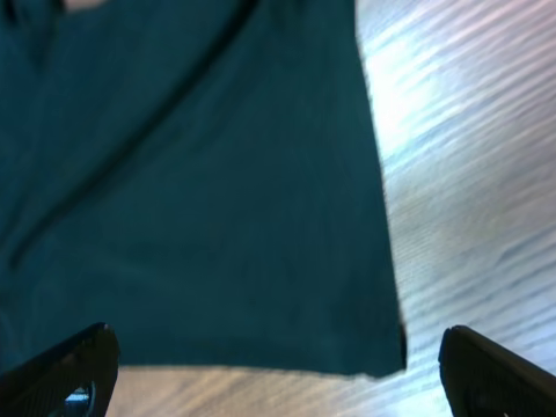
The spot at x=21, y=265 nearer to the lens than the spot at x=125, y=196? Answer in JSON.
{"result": false}
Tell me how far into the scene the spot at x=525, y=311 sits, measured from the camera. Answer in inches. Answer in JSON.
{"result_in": 9.8}
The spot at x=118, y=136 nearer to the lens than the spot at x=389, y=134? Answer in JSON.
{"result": false}
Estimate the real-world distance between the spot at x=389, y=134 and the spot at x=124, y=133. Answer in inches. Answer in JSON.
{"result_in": 9.3}
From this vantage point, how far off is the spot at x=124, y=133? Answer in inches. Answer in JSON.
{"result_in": 13.7}
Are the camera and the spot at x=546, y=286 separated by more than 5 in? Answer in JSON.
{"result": true}
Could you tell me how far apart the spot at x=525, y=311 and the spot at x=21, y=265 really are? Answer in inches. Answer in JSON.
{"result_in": 19.6}
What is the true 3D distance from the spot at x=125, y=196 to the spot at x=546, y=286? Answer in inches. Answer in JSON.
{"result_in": 13.6}
